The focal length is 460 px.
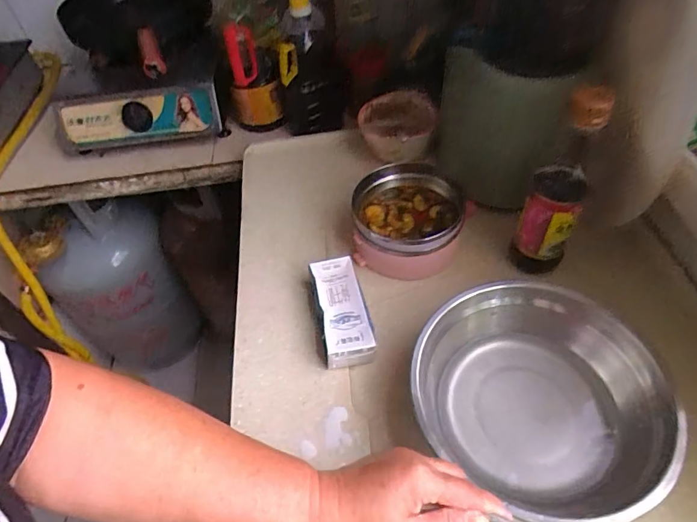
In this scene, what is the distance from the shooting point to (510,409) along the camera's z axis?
1.582 feet

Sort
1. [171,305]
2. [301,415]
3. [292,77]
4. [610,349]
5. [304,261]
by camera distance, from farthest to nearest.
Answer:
[171,305]
[292,77]
[304,261]
[301,415]
[610,349]

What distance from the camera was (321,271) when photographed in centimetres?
57.1

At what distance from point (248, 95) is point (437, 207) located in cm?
43.3

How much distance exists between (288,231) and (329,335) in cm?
21.6

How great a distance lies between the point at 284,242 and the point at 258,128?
328 millimetres

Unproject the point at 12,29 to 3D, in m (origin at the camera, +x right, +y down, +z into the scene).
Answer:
(-0.876, -0.605, 1.195)

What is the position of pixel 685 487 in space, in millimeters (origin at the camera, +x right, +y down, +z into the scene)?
(319, 214, 433)

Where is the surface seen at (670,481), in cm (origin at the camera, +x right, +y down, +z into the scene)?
(25.3, 17.3, 36.0)

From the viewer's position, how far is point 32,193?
86.2cm

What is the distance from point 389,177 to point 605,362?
0.350 m

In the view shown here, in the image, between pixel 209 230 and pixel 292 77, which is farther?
pixel 209 230

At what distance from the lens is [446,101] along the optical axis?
0.624m

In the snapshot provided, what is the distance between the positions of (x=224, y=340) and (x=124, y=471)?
960mm

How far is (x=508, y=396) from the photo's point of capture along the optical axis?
1.608 feet

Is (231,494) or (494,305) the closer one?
(231,494)

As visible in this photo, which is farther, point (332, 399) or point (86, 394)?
point (332, 399)

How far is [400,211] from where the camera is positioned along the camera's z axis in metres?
0.613

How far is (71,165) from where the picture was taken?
88.6 cm

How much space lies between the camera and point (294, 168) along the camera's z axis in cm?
75.3

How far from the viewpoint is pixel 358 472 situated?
1.105ft

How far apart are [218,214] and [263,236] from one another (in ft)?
1.395

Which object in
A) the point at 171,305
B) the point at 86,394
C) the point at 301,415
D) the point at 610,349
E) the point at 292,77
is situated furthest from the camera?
the point at 171,305
